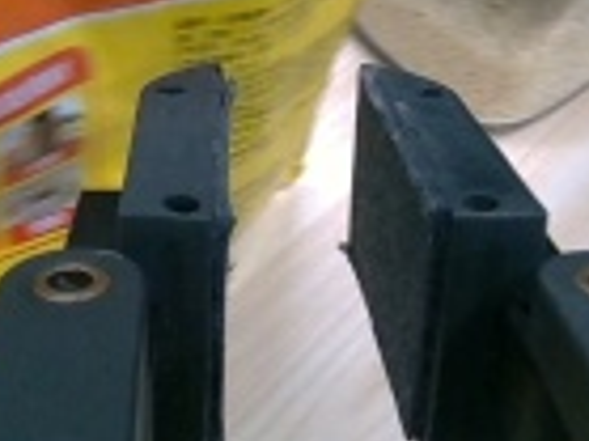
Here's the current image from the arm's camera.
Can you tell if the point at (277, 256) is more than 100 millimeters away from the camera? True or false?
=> true
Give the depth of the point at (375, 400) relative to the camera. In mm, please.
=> 214 millimeters
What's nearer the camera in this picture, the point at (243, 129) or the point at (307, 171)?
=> the point at (243, 129)
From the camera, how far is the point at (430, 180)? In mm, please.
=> 87 millimeters
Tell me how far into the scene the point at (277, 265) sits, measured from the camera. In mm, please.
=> 232 millimeters
